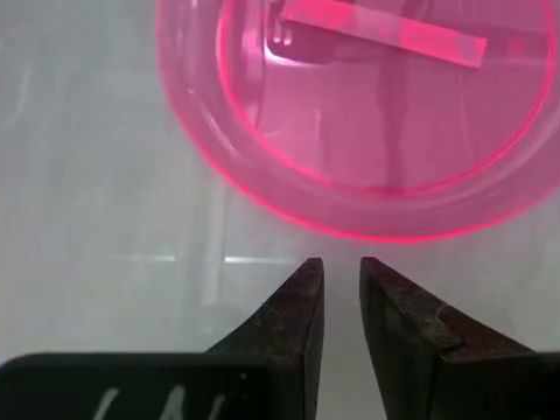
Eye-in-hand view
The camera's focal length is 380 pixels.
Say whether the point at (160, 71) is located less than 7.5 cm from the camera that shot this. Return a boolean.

false

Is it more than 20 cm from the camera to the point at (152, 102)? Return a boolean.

false

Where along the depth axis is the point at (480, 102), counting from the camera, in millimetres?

139 mm

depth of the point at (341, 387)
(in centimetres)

12.7 cm

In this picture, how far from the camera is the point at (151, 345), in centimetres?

13.2 cm

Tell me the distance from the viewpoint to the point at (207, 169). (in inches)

5.7 in

